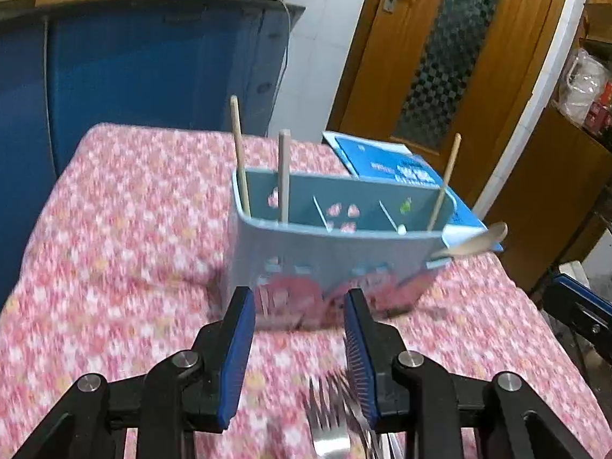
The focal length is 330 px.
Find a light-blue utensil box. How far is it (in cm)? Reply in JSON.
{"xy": [336, 259], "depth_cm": 21.4}
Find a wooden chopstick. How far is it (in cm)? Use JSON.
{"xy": [455, 147], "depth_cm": 27.5}
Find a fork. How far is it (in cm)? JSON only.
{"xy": [330, 436], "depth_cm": 19.0}
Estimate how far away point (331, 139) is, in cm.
58.1
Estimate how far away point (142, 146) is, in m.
0.42
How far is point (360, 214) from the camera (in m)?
0.28
